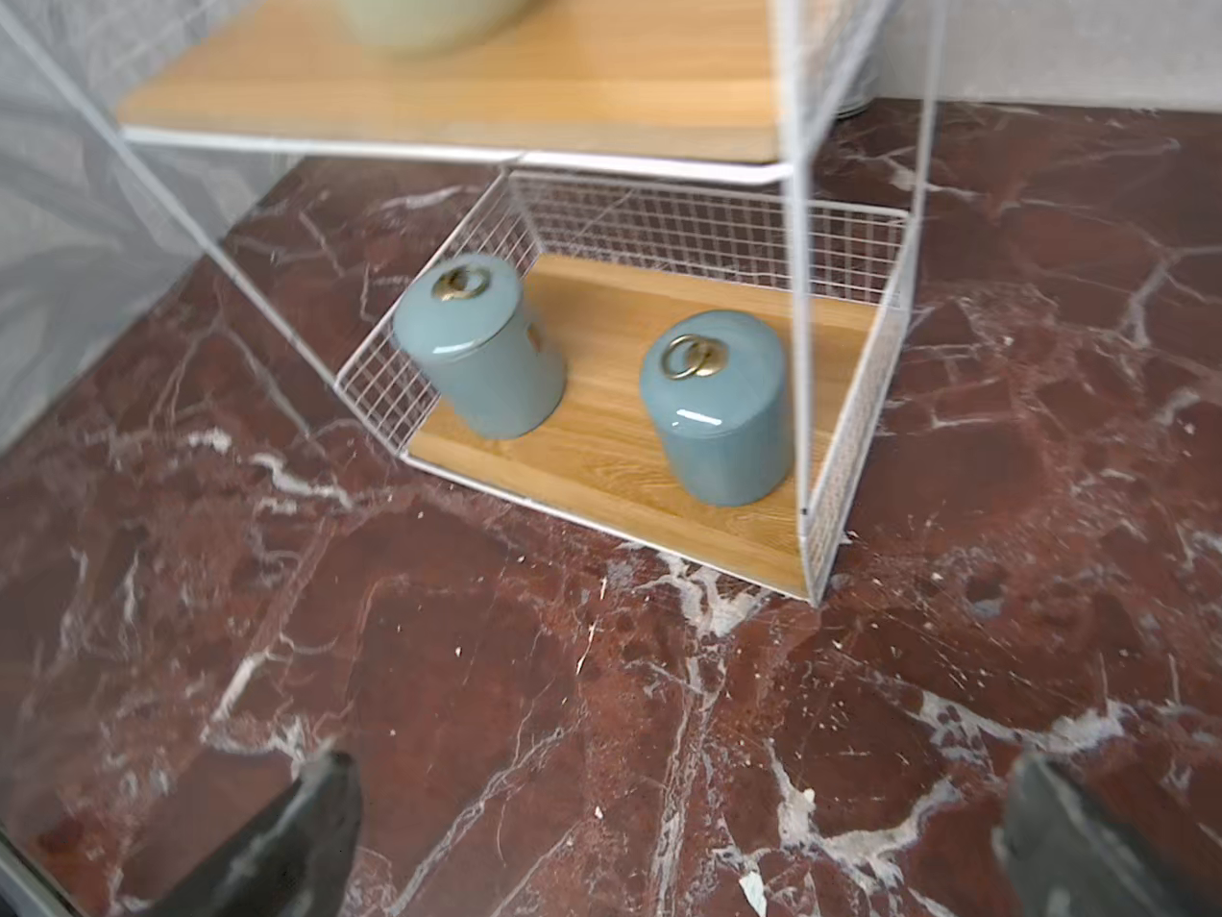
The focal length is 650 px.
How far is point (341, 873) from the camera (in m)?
0.089
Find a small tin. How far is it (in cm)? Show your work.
Position in the image: (466, 328)
Endpoints: (436, 387), (528, 308)
Span in pixels = √((528 − 436)² + (387 − 308)²) = 121 px
Physical span ≈ 7.1 cm
Depth = focal length × physical span ÷ span in pixels = 650 × 7.1 ÷ 121 = 38.1 cm
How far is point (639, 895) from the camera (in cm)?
28.9
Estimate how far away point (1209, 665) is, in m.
0.291
